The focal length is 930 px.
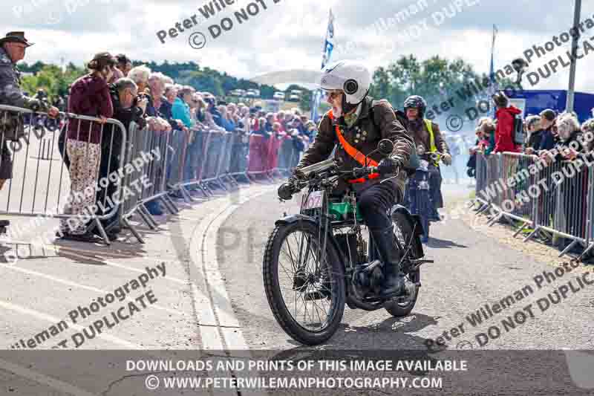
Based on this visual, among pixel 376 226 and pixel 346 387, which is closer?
pixel 346 387

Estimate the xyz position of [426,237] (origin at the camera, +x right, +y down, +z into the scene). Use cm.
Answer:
(184, 56, 1322)

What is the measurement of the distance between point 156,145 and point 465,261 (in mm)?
4411

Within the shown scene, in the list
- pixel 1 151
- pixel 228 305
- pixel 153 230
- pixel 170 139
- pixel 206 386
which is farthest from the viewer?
pixel 170 139

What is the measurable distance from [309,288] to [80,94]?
15.8ft

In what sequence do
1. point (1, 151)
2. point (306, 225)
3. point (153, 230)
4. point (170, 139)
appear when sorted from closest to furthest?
point (306, 225), point (1, 151), point (153, 230), point (170, 139)

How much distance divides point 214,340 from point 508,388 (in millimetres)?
1968

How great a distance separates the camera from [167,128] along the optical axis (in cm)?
1278

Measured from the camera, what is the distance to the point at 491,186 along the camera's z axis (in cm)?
1792

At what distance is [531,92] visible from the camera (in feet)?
82.5

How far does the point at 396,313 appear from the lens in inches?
290

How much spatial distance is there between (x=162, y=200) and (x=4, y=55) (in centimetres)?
561

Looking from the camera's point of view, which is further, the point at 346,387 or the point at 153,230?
the point at 153,230

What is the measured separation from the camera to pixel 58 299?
688cm

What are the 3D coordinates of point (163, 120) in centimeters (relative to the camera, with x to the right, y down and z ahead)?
(-184, -107, 1284)

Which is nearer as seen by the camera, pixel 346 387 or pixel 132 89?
pixel 346 387

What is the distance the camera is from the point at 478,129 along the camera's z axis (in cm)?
2180

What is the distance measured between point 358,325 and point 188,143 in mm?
9435

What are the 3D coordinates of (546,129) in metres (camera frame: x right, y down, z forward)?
(3.88, -1.06, 14.48)

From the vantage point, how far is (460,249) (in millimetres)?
12508

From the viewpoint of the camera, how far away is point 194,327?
654 cm

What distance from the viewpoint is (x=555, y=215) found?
12.8 meters

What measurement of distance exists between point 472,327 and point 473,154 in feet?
51.0
